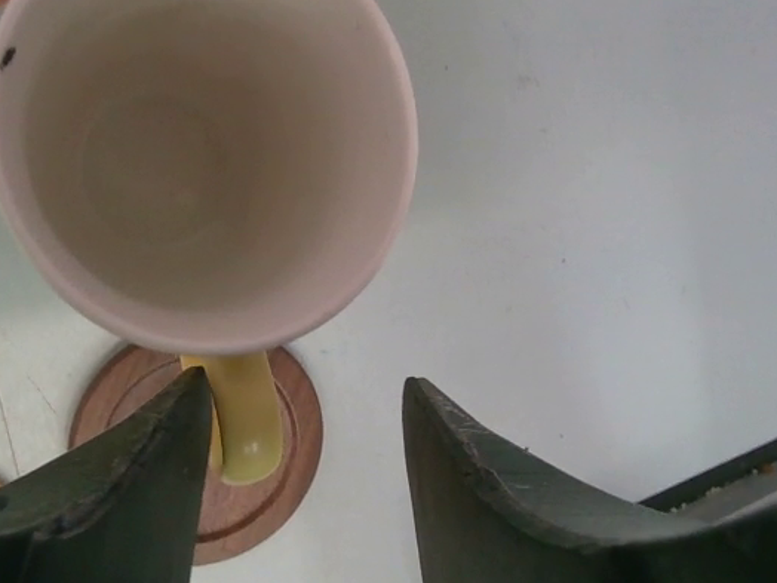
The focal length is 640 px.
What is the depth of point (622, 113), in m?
0.275
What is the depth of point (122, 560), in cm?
9.0
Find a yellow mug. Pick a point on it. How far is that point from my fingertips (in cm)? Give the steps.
Where the fingertips would meet: pixel (301, 393), depth ≈ 14.9 cm
Yellow mug: pixel (199, 138), depth ≈ 20.0 cm
Forward = object depth - fingertip depth = 20.0 - 14.9 = 5.1 cm
Right of the fingertips ≈ -3.3 cm
Down from the fingertips ≈ -7.4 cm
Straight-line distance = sqrt(forward^2 + right^2 + down^2) = sqrt(5.1^2 + (-3.3)^2 + (-7.4)^2) = 9.6 cm
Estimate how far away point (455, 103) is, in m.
0.245
